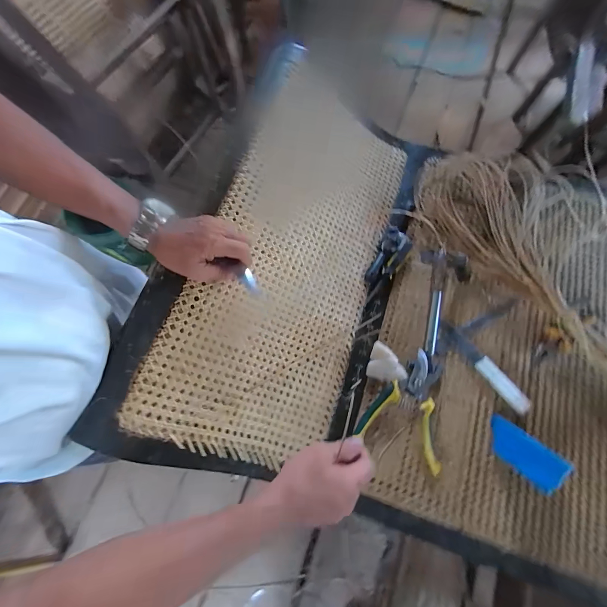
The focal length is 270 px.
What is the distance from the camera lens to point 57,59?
74.1 centimetres

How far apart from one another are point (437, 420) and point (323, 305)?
275 millimetres

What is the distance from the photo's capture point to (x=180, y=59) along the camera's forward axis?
1.23 m

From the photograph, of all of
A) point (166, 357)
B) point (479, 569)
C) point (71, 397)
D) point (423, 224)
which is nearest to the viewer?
point (71, 397)

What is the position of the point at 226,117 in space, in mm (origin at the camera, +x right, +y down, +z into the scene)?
(-423, -1020, 1498)

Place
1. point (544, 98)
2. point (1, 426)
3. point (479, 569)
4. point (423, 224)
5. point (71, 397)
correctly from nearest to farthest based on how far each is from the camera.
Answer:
1. point (1, 426)
2. point (71, 397)
3. point (423, 224)
4. point (479, 569)
5. point (544, 98)

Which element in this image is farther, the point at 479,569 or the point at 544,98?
the point at 544,98

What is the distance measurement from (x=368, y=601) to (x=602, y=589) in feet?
2.82

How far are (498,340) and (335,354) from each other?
29.5 centimetres

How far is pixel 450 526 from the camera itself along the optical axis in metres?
0.41

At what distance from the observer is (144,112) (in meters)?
1.37

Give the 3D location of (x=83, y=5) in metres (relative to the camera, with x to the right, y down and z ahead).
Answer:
(-0.819, -1.110, 1.017)

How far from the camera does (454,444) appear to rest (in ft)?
1.48

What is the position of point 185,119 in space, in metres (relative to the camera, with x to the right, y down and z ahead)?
(-0.631, -0.985, 1.462)

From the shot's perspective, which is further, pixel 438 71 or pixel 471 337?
pixel 438 71

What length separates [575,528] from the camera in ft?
1.34

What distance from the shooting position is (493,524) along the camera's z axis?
0.41m

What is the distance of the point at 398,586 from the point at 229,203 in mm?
1177

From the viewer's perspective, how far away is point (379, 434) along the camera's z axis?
0.46 meters

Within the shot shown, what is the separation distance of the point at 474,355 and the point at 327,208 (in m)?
0.38

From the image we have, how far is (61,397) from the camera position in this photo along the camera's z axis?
0.29 meters

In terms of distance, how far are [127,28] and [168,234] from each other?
1.30 meters

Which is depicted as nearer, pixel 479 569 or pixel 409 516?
pixel 409 516
